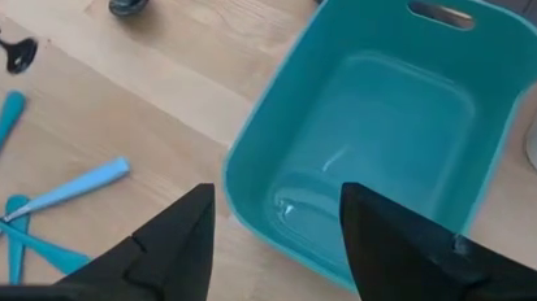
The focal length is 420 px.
- how far r the fingers from the thin light-blue handle located at (102, 175)
(Unit: centimeters) Answer in JSON.
- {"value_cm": 26.4}
- In camera terms, does the TCP go up or down to point at the light-blue utensil located at (18, 200)? Answer in JSON.
- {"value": "down"}
- Compute the distance along the gripper's forward axis from the finger tips to the light-blue utensil located at (18, 200). (Unit: centimeters) Answer in JSON.
- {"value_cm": 21.1}
- Sighting down the gripper, is the teal bin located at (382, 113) within 5 cm of that line? Answer in JSON.
- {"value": false}
- If you want to line up with the light-blue utensil located at (18, 200), is it a left or a right move? Answer in JSON.
- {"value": "left"}
- How far to go forward till I'm level with the teal bin? (Unit: centimeters) Answer in JSON.
- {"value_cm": 22.2}
